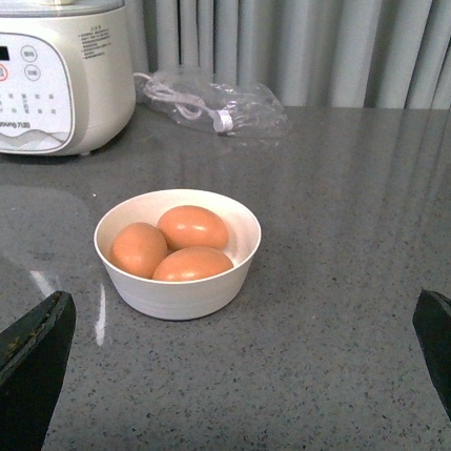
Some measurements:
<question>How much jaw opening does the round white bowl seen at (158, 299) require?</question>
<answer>Close to 11.0 centimeters.</answer>
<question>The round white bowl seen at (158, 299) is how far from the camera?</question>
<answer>Close to 26.9 centimeters.</answer>
